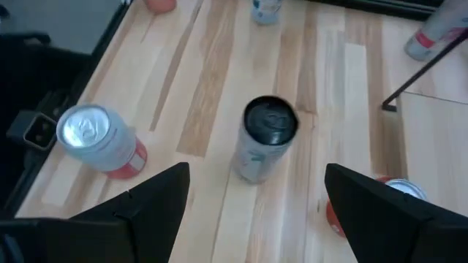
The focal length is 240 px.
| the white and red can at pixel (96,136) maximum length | 124mm |
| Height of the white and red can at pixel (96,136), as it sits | 125mm |
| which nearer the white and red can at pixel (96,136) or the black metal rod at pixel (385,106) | The white and red can |
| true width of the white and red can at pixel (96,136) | 64mm |
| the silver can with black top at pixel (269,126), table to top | 156mm |
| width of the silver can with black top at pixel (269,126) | 49mm |
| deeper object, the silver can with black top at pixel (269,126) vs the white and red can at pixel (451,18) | The white and red can |
